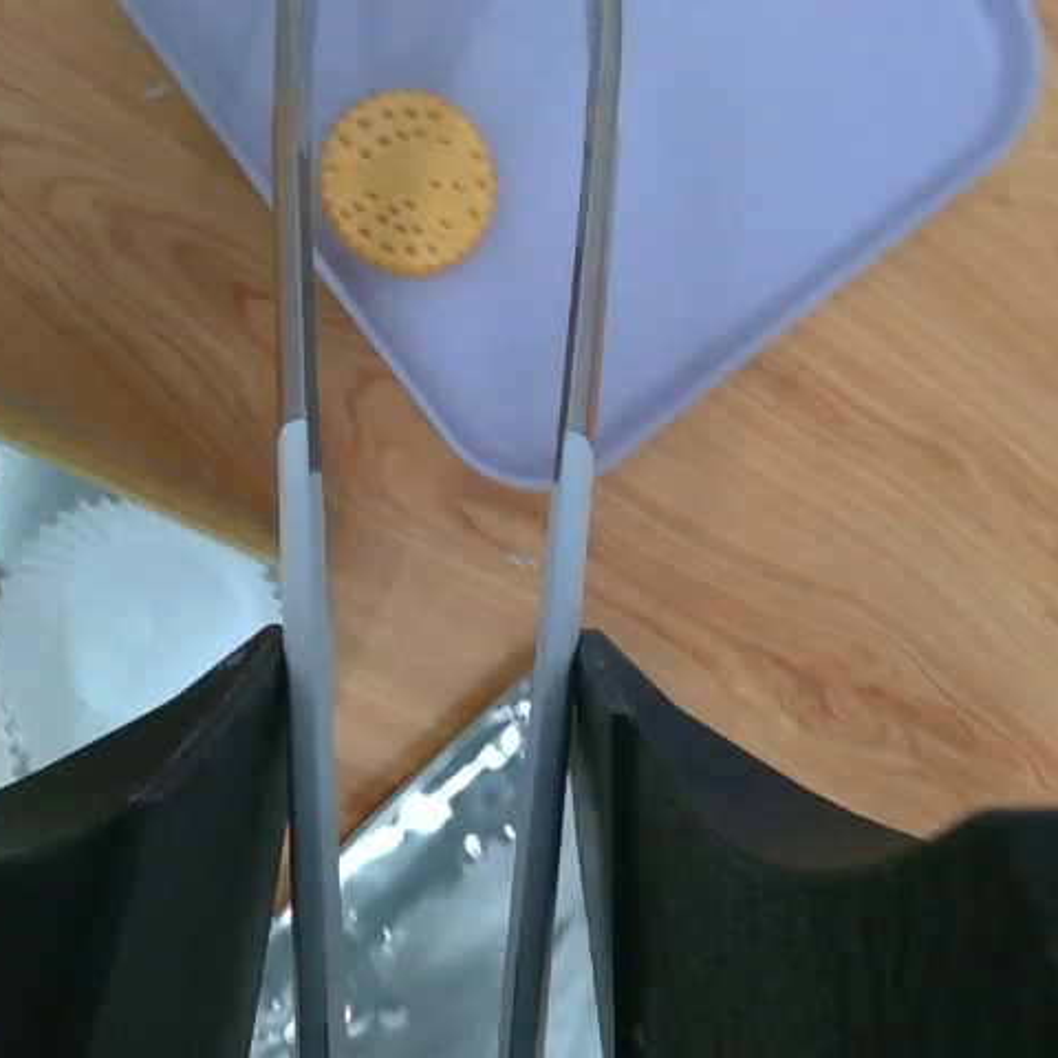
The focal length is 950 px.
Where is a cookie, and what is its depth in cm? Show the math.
Pixel: (406, 181)
Opposite edges: (408, 91), (408, 274)
Size in the image = 274 − 91 = 183 px
Actual size ≈ 4.9 cm
Distance from the camera = focal length × actual size / size in the image = 950 × 4.9 / 183 = 25.4 cm
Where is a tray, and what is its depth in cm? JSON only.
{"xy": [821, 115], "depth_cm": 28.6}
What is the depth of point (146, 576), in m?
0.251
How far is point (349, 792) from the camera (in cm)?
28.7
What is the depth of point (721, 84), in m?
0.278
